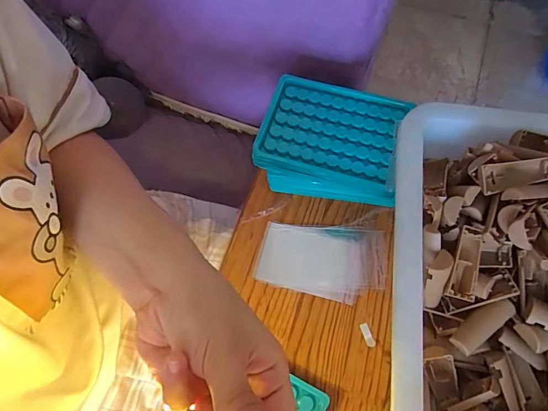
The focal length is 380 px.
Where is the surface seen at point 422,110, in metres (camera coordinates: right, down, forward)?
(0.114, -0.073, 0.289)

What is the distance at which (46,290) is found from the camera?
251mm

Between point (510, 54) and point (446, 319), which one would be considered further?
point (510, 54)

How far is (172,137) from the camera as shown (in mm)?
544

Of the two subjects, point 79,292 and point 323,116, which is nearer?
point 79,292

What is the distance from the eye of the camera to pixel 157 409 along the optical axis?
35.1 centimetres

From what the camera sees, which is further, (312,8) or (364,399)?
(312,8)

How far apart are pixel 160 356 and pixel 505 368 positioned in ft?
0.741

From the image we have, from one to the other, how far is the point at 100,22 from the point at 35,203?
346 mm

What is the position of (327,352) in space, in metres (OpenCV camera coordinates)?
(0.049, 0.134, 0.348)

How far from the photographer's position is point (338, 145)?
0.340 metres

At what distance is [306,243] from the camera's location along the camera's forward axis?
38.5 centimetres

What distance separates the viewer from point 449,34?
110.2cm

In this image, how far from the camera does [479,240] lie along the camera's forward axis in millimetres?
261

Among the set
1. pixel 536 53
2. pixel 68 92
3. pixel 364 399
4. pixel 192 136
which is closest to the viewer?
pixel 68 92

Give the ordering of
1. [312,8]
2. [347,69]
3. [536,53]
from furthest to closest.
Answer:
[536,53] → [347,69] → [312,8]

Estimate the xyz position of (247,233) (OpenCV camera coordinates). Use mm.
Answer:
(-26, 29, 391)

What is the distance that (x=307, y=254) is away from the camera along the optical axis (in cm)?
38.0

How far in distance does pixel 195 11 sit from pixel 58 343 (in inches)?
13.81

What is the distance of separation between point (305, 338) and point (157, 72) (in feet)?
1.282

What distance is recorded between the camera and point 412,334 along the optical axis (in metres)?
0.254

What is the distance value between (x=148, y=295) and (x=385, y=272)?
23.5 centimetres

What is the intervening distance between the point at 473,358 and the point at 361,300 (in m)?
0.110
